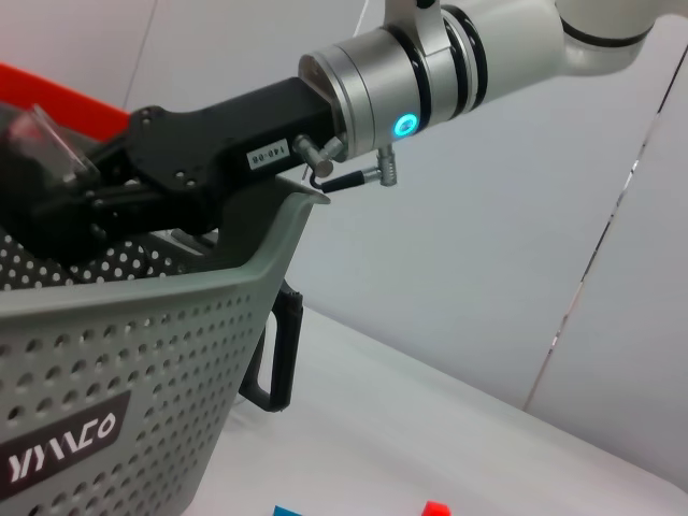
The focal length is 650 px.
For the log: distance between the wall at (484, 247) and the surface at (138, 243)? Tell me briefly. Straight-line distance, the wall at (484, 247) to the surface at (138, 243): 55.5 cm.
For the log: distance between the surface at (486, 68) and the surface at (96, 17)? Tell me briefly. Straight-line distance, the surface at (486, 68) to the surface at (96, 17): 66.7 cm.
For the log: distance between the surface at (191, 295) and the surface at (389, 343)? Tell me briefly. Straight-line distance, the surface at (191, 295) to the surface at (389, 343): 70.9 cm.
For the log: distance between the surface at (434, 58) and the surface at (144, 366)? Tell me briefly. Straight-line distance, the surface at (434, 58) to the surface at (144, 366): 21.1 cm.
